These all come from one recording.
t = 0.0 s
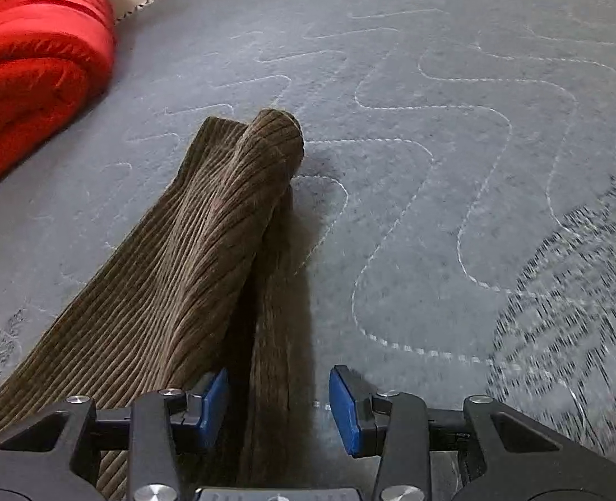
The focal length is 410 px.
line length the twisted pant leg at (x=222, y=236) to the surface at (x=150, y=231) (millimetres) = 88
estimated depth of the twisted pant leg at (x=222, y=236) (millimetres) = 156
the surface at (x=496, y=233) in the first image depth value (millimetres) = 181
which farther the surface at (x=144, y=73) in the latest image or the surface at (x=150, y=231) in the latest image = surface at (x=144, y=73) in the latest image
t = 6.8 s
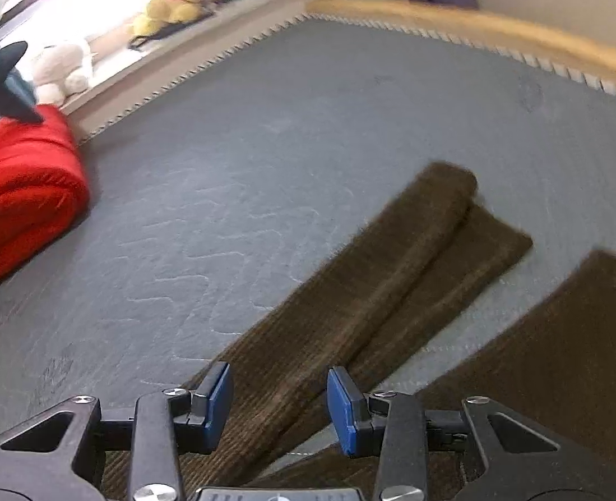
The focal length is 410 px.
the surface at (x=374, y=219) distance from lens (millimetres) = 455
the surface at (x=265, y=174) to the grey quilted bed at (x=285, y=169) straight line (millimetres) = 33
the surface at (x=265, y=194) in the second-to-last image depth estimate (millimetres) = 170
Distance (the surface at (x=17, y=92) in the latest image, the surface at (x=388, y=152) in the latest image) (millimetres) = 892
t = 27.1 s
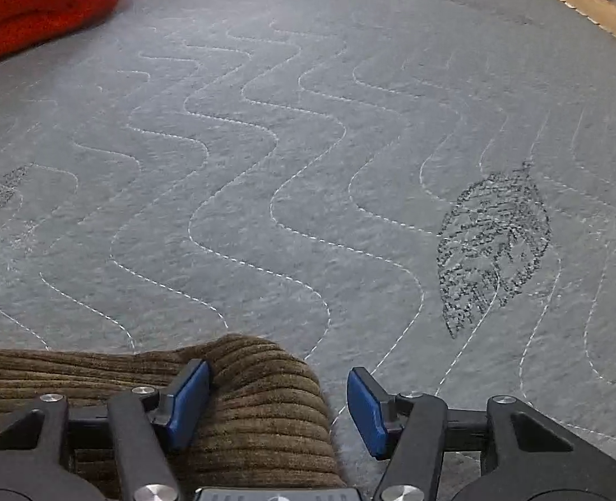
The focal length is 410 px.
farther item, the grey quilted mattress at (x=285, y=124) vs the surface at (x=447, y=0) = surface at (x=447, y=0)
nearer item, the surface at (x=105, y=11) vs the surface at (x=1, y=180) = surface at (x=1, y=180)
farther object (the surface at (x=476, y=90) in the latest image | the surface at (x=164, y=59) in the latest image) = surface at (x=164, y=59) in the latest image
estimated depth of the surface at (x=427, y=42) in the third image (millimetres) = 431
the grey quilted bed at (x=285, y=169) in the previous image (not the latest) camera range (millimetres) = 623
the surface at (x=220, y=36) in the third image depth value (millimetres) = 449
